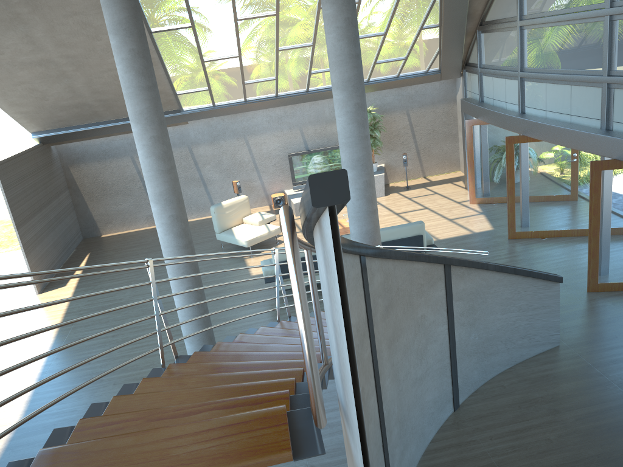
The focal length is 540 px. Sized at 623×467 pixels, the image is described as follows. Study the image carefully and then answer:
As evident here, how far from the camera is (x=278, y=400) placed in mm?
2371

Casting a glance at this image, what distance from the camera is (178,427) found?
6.85 ft

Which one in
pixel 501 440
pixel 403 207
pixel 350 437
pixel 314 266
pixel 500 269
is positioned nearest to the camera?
pixel 350 437

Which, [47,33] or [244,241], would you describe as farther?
[244,241]

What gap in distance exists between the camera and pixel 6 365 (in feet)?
27.5

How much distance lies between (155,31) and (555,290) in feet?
25.3

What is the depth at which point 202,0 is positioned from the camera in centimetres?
896

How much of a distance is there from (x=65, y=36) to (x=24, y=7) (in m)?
0.94

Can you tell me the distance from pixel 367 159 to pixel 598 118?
3.87m

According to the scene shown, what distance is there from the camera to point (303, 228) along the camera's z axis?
187cm

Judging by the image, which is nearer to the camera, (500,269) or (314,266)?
(500,269)

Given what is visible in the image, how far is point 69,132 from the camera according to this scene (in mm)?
12634

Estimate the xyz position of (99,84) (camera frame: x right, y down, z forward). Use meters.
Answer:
(-4.34, -3.04, 11.04)

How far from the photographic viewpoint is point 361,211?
6.60 metres

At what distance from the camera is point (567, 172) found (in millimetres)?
9664

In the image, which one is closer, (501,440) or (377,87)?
(501,440)

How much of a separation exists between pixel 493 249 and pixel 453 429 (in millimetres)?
5030

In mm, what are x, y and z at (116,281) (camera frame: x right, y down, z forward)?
(-4041, 1002, 11180)

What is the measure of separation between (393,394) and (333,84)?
3.52m

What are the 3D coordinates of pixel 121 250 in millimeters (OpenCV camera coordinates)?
(-4648, 409, 13191)

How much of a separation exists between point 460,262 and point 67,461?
4.29 m

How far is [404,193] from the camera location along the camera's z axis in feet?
47.1

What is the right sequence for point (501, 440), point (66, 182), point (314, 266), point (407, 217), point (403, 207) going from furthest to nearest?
point (66, 182), point (403, 207), point (407, 217), point (314, 266), point (501, 440)
